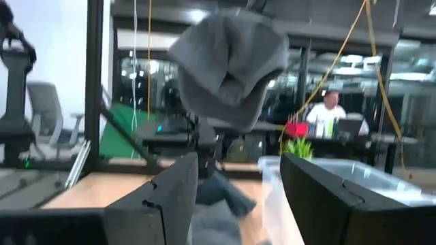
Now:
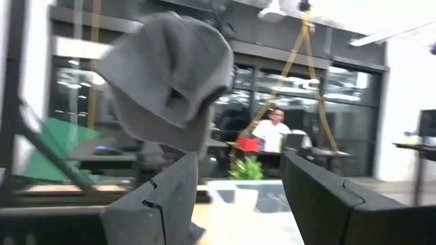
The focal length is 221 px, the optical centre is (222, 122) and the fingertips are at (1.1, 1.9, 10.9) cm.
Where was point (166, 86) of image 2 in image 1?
[224, 70]
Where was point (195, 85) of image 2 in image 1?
[251, 69]
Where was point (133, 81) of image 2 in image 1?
[198, 66]
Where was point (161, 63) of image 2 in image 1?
[220, 51]
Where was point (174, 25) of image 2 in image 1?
[234, 21]
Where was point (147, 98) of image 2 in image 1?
[207, 80]
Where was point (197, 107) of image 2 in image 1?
[252, 88]
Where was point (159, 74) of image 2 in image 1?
[218, 60]
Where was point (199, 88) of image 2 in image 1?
[255, 72]
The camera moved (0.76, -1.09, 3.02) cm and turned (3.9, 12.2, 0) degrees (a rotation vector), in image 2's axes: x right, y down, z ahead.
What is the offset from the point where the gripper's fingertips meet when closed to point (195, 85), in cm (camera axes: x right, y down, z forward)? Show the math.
In image 1: (251, 69)
Lens distortion: small
Corrected for the turn = (251, 69) rotated by (-3.9, -12.2, 0) degrees = (204, 85)
Shift in x = 204 − 195 = 9 px, too small to triangulate
Estimated depth ≈ 32.2 cm
Right of the camera = (x − centre x) × depth ÷ focal length = (195 − 222) × 32.2 ÷ 221 = -3.9 cm
Down from the camera = (y − centre y) × depth ÷ focal length = (85 − 122) × 32.2 ÷ 221 = -5.4 cm
From the fingertips = (right, down, depth) − fingertips = (-3.9, -5.4, 32.2) − (1.1, 1.9, 10.9) = (-5.0, -7.3, 21.3) cm
If I closed now, would that point be between the fingertips? no
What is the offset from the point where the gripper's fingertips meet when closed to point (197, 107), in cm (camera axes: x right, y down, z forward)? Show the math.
In image 1: (252, 88)
Lens distortion: small
Corrected for the turn = (252, 88) rotated by (-3.9, -12.2, 0) degrees = (205, 103)
Shift in x = 205 − 197 = 8 px, too small to triangulate
Estimated depth ≈ 31.7 cm
Right of the camera = (x − centre x) × depth ÷ focal length = (197 − 222) × 31.7 ÷ 221 = -3.6 cm
Down from the camera = (y − centre y) × depth ÷ focal length = (107 − 122) × 31.7 ÷ 221 = -2.2 cm
From the fingertips = (right, down, depth) − fingertips = (-3.6, -2.2, 31.7) − (1.1, 1.9, 10.9) = (-4.7, -4.1, 20.8) cm
If I closed now, would that point be between the fingertips? no
